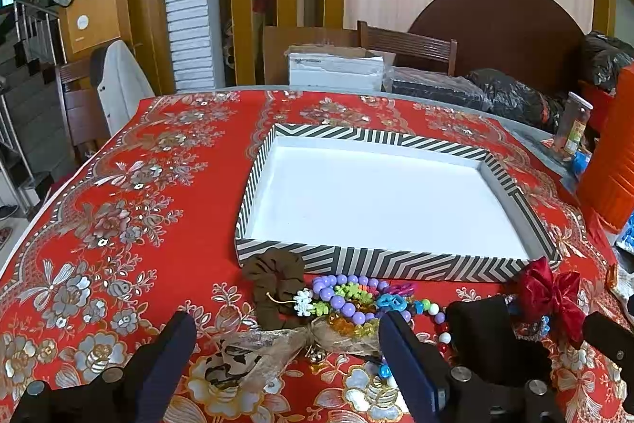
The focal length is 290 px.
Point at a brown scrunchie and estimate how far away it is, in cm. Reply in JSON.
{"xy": [276, 276], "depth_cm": 20.4}
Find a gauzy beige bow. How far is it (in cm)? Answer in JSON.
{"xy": [268, 353], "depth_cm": 16.9}
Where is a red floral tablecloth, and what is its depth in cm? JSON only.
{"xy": [106, 221], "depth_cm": 30.0}
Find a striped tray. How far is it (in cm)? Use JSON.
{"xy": [383, 263], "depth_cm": 22.5}
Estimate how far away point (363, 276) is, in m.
0.24
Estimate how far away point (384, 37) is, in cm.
80.6
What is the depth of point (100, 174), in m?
0.38
